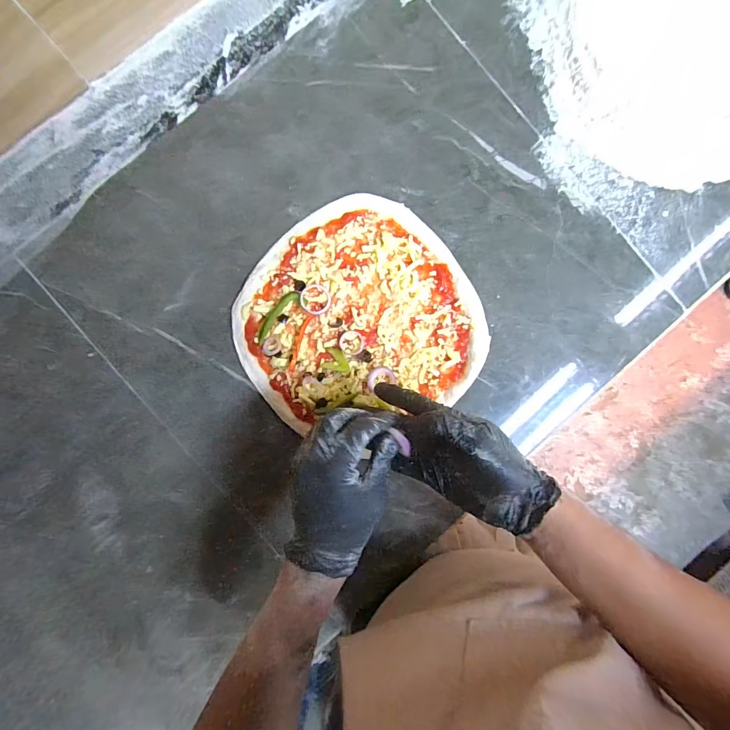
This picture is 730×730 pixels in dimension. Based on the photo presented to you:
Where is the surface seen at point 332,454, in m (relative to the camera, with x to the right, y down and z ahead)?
(-0.028, 0.077, 0.325)

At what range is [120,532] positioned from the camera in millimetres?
472

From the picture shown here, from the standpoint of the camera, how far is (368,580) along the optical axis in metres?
0.435

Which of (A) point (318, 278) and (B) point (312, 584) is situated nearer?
(B) point (312, 584)

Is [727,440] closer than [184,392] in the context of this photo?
No

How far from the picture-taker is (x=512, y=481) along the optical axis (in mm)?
300

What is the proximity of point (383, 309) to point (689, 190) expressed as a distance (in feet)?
1.437

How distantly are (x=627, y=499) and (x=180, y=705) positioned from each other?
1.580m

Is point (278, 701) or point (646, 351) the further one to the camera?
point (646, 351)

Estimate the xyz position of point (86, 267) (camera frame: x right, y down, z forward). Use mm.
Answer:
(-346, -121, 470)

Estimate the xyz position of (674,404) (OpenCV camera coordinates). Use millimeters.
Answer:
(1184, 150, 1448)

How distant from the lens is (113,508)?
1.551 ft

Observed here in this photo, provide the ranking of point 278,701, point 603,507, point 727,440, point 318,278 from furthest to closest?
point 727,440, point 603,507, point 318,278, point 278,701

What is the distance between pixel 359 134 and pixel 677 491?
1737 millimetres

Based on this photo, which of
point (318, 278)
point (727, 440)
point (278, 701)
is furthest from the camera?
point (727, 440)

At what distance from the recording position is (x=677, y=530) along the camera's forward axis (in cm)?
143.2

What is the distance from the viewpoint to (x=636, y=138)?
0.496 metres

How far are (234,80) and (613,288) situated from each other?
550mm

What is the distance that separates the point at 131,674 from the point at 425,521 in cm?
40.4

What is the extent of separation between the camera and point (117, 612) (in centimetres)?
46.8

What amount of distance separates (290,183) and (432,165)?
18.2cm

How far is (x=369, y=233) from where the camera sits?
0.471 m

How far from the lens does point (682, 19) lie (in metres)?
0.493
